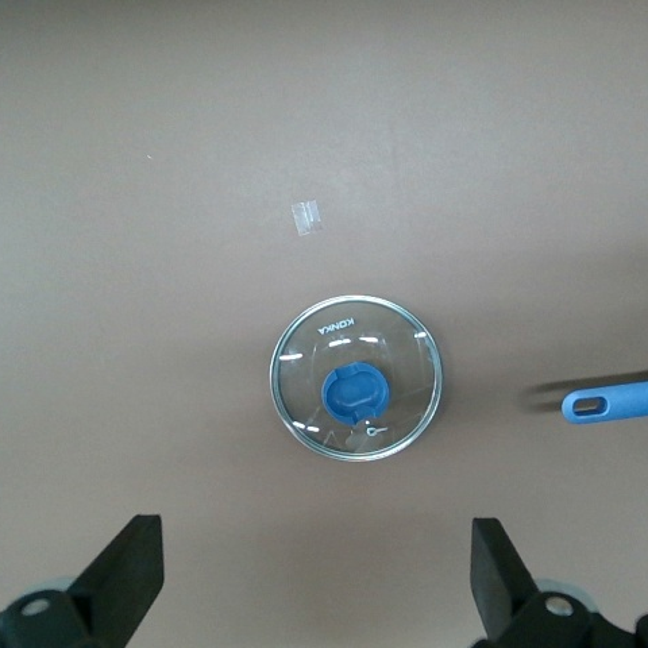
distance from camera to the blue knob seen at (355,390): 19 inches
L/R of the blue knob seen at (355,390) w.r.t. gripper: right
